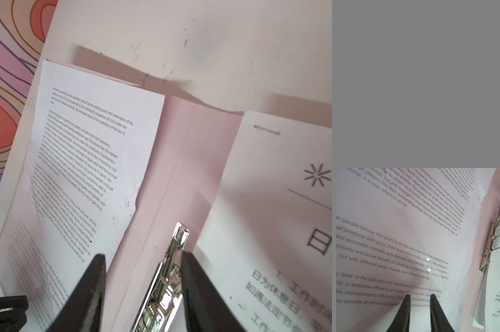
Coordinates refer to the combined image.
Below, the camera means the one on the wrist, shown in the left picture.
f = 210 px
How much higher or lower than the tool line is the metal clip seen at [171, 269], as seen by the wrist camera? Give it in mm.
Down by 55 mm.
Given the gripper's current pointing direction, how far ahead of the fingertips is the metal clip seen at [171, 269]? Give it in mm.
Around 35 mm.
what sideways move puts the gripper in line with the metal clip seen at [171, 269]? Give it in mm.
Right by 23 mm.
